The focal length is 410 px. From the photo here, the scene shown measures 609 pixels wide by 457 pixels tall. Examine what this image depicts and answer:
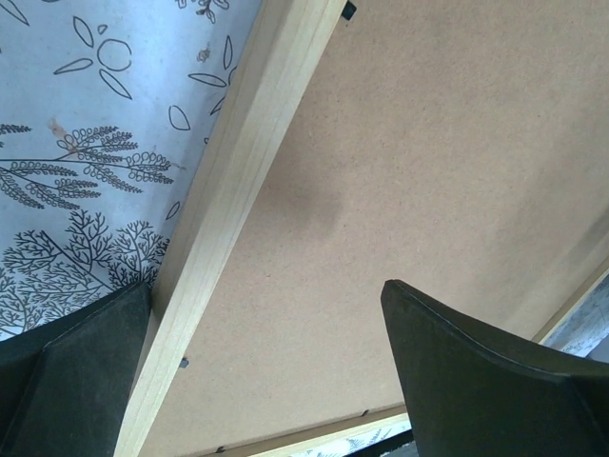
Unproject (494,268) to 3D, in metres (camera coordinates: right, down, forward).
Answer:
(0.127, 0.027, 0.285)

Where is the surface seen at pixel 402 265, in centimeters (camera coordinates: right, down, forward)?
(5.2, 2.0, 22.2)

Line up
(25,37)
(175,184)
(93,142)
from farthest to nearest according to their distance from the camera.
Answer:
(175,184), (93,142), (25,37)

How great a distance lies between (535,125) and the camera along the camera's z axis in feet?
0.687

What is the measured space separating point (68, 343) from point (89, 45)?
0.231 ft

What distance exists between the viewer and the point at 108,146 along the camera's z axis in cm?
11.1

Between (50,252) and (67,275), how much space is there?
11mm

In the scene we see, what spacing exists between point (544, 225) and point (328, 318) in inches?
6.79

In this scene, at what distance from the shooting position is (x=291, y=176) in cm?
14.7

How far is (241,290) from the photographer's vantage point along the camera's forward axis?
6.59 inches

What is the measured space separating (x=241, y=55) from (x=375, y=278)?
0.135 meters

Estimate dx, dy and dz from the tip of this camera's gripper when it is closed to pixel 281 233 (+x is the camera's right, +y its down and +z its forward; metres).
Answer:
(0.004, -0.018, 0.012)

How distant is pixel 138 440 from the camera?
0.557 feet

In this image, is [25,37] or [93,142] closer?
[25,37]

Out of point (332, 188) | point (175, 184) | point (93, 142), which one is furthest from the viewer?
point (332, 188)

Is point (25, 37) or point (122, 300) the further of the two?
point (122, 300)

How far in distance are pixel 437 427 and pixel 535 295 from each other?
306 mm

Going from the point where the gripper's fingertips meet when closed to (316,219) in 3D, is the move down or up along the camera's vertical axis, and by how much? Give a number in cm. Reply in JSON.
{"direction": "up", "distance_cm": 2.4}

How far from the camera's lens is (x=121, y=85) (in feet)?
0.342

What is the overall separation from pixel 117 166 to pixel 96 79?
0.025 meters

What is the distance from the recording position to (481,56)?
163mm

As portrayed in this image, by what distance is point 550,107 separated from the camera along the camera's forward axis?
208 mm

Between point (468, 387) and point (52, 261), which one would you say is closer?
point (468, 387)

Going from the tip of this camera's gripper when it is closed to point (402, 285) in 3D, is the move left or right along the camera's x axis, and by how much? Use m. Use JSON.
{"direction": "right", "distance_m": 0.046}

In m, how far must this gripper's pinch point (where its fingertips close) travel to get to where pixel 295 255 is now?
0.028

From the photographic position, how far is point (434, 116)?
168mm

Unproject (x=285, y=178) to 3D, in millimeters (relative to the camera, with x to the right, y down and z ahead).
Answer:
(-7, -18, 146)
